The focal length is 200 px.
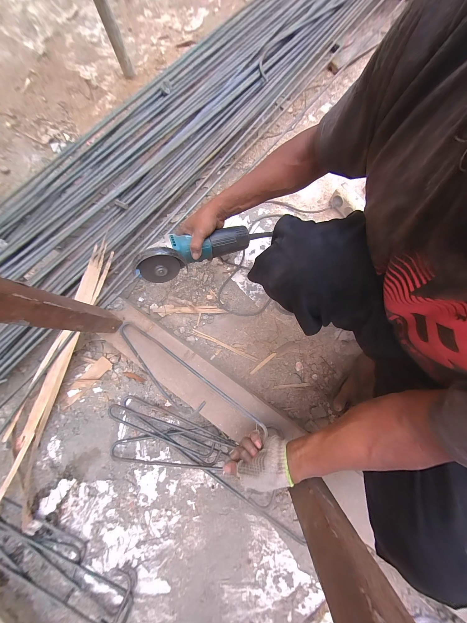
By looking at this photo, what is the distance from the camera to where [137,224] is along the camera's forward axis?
590 millimetres

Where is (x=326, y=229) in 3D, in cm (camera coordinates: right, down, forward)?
(12.9, -11.5, 27.9)

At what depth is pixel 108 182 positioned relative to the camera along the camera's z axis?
61.7 cm

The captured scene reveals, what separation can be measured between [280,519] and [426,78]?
2.670 feet

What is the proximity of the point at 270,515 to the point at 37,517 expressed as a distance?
59.7cm

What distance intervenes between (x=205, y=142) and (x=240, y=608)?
4.175ft

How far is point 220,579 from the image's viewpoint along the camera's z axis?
49.2 cm

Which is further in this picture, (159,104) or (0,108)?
(0,108)

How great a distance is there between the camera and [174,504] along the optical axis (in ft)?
1.723

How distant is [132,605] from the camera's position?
0.480 m

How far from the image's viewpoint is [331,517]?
295 millimetres

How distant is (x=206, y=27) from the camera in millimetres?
819

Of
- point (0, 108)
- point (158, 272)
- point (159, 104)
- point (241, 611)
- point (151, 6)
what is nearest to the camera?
point (158, 272)

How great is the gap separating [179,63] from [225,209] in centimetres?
72.2

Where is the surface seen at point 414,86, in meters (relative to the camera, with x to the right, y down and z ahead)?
(0.153, -0.191, 0.170)

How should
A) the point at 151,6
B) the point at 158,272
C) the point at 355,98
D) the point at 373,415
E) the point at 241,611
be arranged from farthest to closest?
the point at 151,6 → the point at 241,611 → the point at 158,272 → the point at 373,415 → the point at 355,98

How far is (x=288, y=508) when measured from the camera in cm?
52.5

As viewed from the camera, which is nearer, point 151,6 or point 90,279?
point 90,279

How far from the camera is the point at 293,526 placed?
1.700 ft

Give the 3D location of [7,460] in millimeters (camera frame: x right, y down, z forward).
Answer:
(-611, 403, 541)

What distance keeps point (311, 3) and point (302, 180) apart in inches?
34.88

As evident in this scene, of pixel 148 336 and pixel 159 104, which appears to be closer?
pixel 148 336

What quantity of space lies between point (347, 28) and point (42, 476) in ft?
5.683
